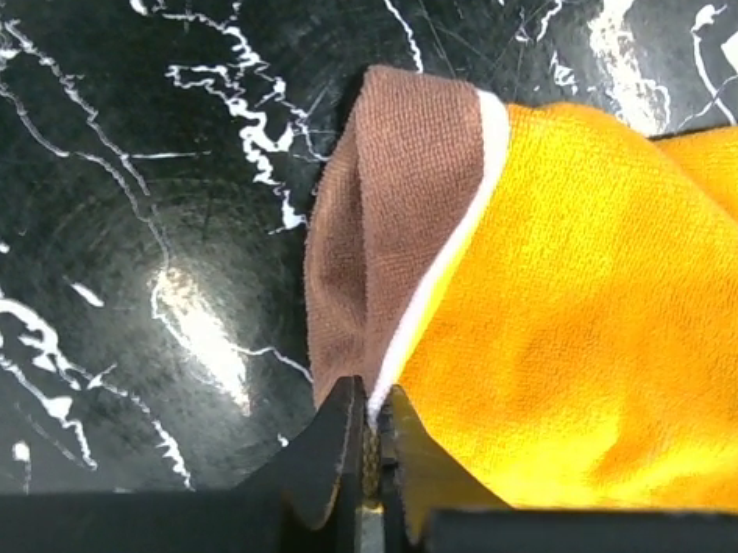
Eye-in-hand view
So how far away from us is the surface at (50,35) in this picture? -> Approximately 17.3 cm.
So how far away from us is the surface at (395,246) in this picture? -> Approximately 15.4 cm.
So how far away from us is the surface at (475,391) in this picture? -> Approximately 17.2 cm.
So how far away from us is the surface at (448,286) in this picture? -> Approximately 17.6 cm.
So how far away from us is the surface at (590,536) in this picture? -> Approximately 3.2 cm.
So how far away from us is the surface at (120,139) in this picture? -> Approximately 18.1 cm.
